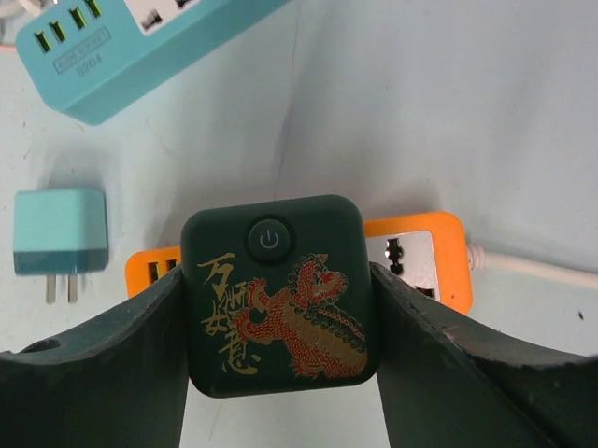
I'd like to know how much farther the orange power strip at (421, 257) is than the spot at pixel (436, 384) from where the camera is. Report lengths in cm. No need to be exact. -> 10
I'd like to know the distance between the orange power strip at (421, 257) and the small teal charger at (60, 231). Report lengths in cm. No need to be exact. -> 18
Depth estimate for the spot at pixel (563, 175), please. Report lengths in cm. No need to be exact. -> 20
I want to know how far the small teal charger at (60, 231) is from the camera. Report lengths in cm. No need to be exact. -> 20
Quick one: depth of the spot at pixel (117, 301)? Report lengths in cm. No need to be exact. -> 22
